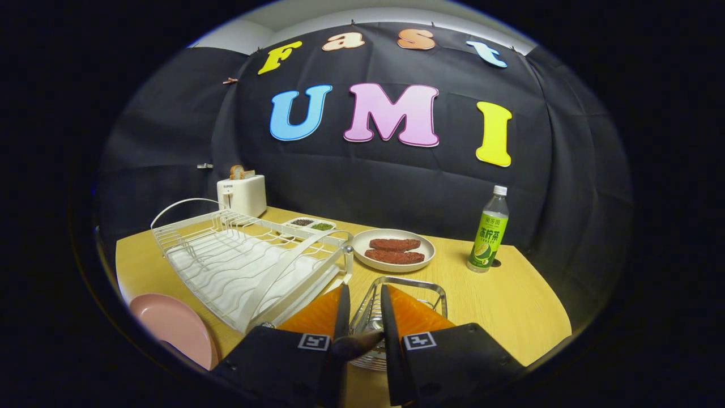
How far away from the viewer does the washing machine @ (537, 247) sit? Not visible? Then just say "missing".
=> missing
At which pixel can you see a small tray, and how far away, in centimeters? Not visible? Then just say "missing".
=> (311, 224), 57.2 centimetres
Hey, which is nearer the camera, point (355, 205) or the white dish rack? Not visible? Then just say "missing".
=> The white dish rack
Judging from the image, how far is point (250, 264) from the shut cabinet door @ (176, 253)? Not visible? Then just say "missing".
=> missing
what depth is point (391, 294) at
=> ~12.3 centimetres
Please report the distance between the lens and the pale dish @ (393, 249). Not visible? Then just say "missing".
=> ~43.0 centimetres
